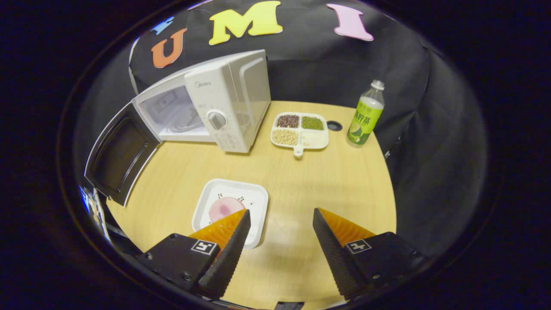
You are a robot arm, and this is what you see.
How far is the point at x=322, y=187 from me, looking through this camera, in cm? roughly 29.8 centimetres
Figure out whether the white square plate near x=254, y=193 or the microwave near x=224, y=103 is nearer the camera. the microwave
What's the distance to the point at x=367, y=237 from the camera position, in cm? roughly 7.0 centimetres
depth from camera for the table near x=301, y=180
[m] roughly 0.313 metres
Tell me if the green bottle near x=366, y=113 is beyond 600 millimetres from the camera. no
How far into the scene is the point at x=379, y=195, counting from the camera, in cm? roughly 26.4 centimetres
